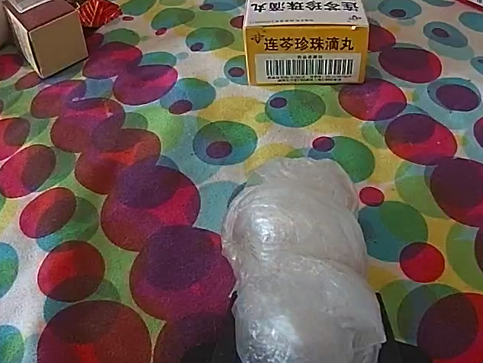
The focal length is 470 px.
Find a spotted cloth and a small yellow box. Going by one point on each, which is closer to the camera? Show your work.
Spotted cloth: pixel (2, 245), depth ≈ 14.3 cm
Small yellow box: pixel (307, 24), depth ≈ 17.9 cm
Depths: 14.3 < 17.9
Closer: spotted cloth
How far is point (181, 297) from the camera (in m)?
0.133
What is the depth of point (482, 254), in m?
0.144
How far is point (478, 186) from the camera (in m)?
0.163
